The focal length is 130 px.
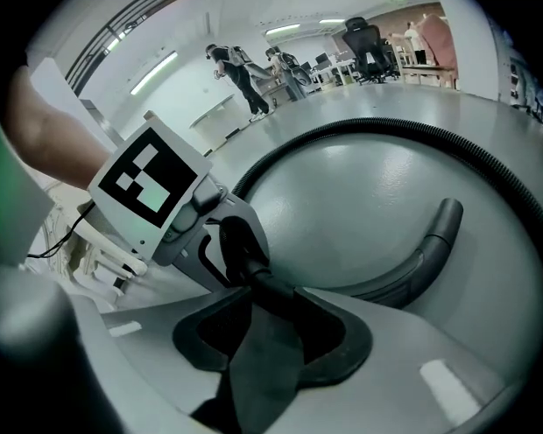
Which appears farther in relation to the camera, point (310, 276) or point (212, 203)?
point (310, 276)

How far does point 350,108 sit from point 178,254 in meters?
0.738

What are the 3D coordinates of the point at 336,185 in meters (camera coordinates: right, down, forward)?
(0.117, -0.058, 0.223)

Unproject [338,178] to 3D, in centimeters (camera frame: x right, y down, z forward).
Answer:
(12.6, -7.4, 23.1)

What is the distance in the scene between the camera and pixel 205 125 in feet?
7.656

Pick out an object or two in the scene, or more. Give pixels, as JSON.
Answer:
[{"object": "black ribbed vacuum hose", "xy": [387, 129]}, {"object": "office chair", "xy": [361, 33]}]

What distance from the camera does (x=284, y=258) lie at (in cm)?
19.0

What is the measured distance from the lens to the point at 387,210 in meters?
0.144

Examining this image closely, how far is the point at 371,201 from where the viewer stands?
0.542ft

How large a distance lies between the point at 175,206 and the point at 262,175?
1.151ft

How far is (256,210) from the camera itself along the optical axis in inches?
12.18

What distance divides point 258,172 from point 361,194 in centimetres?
31.0

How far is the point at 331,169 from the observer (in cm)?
25.8

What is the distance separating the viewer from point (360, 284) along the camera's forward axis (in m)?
0.110

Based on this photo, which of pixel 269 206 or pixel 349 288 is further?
pixel 269 206

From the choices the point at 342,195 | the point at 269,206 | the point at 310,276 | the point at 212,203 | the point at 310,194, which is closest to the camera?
the point at 212,203

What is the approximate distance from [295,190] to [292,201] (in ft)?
0.110

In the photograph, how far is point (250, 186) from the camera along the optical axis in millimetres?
399
